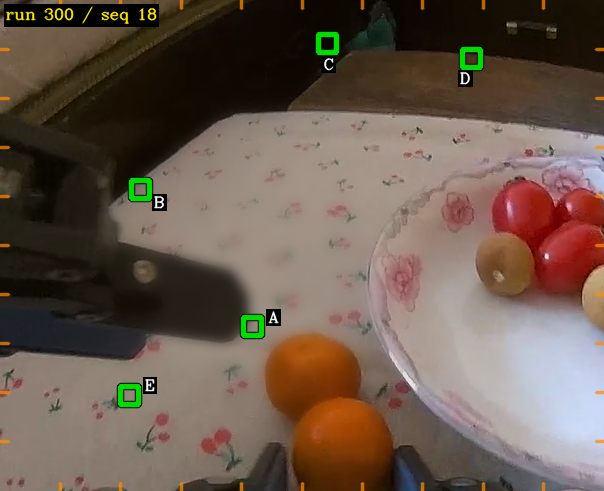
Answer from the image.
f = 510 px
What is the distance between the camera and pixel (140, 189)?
about 346 mm
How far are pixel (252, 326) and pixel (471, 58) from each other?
about 371 mm
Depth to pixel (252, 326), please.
about 221 mm
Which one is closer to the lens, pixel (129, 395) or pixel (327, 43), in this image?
pixel (129, 395)
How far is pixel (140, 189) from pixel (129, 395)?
about 182 mm
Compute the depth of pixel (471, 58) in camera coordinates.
about 456 mm
